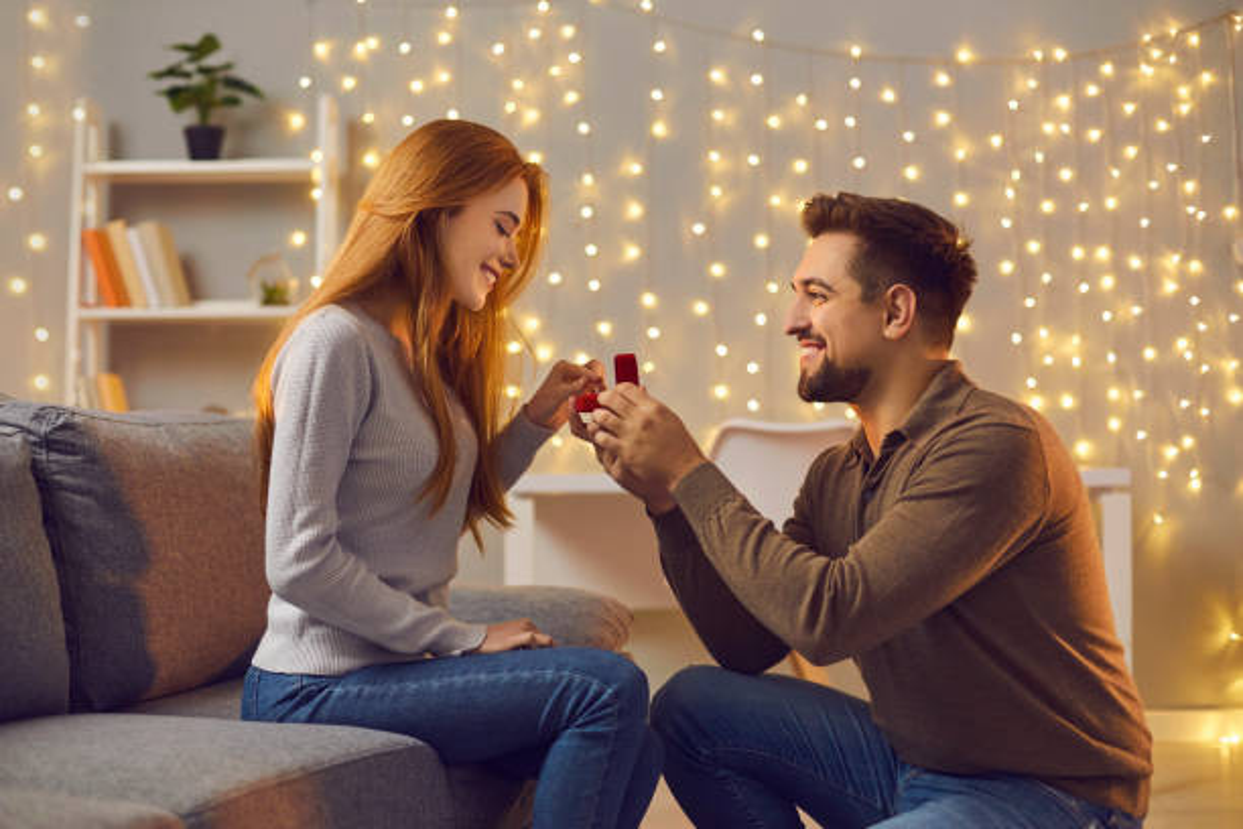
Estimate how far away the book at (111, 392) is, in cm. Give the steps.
Edge pixels: (113, 372), (113, 412)
Real size ≈ 10.3 cm
Size in the image = 412 − 372 = 40 px
Focal length ≈ 1230 px
Distance from the camera = focal length × real size / size in the image = 1230 × 10.3 / 40 = 316.7 cm
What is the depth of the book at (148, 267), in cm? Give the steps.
Edge pixels: (133, 226), (160, 309)
Real size ≈ 22.9 cm
Size in the image = √((160 − 133)² + (309 − 226)²) = 87 px
Distance from the camera = focal length × real size / size in the image = 1230 × 22.9 / 87 = 323.8 cm
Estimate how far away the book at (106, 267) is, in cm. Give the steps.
Edge pixels: (93, 227), (116, 308)
Real size ≈ 21.7 cm
Size in the image = √((116 − 93)² + (308 − 227)²) = 84 px
Distance from the camera = focal length × real size / size in the image = 1230 × 21.7 / 84 = 317.8 cm
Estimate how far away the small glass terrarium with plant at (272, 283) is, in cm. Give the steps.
Edge pixels: (272, 253), (272, 306)
Real size ≈ 14.5 cm
Size in the image = 306 − 253 = 53 px
Distance from the camera = focal length × real size / size in the image = 1230 × 14.5 / 53 = 336.5 cm
